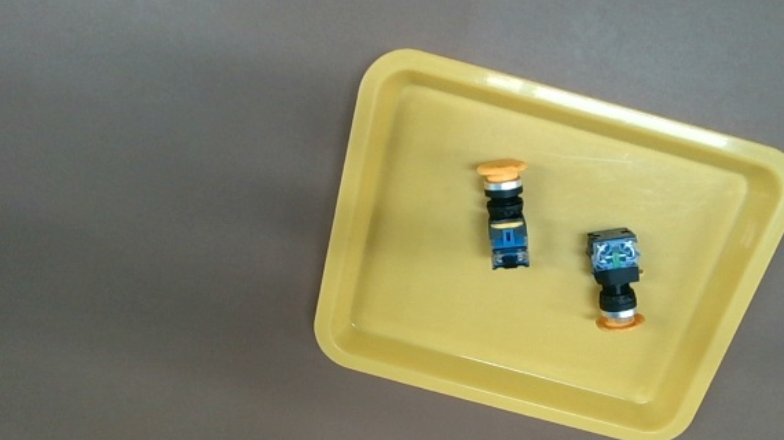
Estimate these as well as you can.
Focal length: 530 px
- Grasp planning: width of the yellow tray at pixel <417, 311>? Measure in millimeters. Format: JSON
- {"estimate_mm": 329}
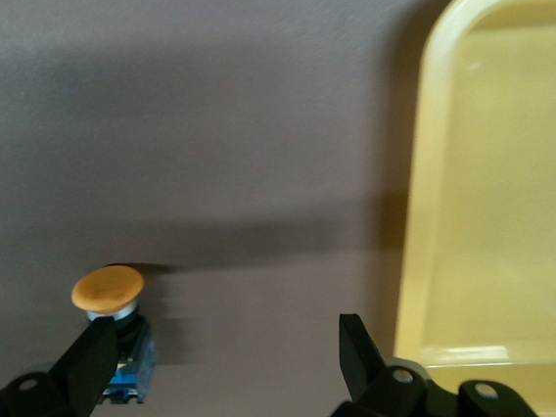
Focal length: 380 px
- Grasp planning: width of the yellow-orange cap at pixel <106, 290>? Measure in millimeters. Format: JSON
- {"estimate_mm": 38}
